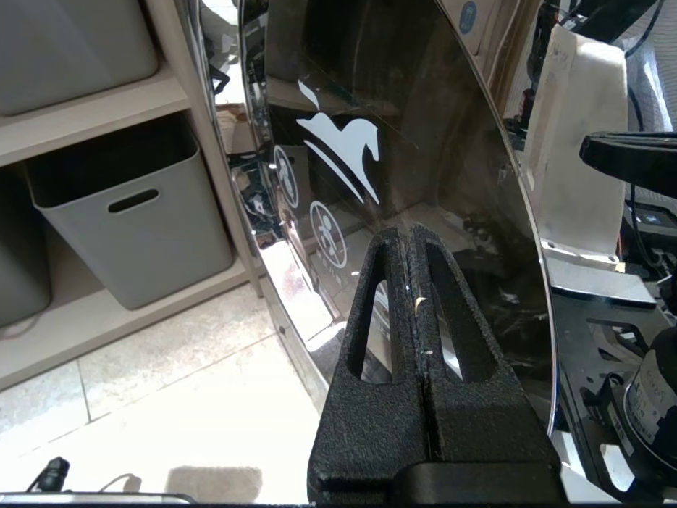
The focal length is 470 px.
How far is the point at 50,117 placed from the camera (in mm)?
665

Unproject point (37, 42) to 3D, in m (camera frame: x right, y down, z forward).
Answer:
(-0.389, -0.273, 0.615)

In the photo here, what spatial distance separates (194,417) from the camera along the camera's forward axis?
2.735 ft

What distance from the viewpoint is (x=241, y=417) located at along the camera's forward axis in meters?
0.827

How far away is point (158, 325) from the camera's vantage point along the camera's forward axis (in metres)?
0.963

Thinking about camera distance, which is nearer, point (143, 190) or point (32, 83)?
point (32, 83)

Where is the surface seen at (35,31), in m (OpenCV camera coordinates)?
(-0.385, -0.283, 0.606)

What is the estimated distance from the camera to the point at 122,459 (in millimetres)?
795

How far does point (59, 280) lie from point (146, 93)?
1.717ft

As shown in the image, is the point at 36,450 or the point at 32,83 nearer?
the point at 32,83

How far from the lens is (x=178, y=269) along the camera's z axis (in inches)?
35.94

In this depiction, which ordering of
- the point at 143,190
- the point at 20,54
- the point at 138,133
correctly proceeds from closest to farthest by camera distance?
the point at 20,54
the point at 143,190
the point at 138,133

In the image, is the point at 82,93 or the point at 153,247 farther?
the point at 153,247

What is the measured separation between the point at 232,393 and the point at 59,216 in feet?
1.343

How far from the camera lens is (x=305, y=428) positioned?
2.628 ft

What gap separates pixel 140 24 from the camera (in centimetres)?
65.9

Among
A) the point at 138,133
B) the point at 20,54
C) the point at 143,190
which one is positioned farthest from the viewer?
the point at 138,133

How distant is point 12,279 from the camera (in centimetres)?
86.0

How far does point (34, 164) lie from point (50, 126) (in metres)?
0.164

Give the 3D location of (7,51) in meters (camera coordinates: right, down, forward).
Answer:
(-0.421, -0.258, 0.608)

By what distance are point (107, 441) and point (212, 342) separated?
0.240m

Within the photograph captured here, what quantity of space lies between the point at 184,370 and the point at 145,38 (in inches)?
22.57

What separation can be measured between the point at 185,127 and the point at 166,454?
555 millimetres
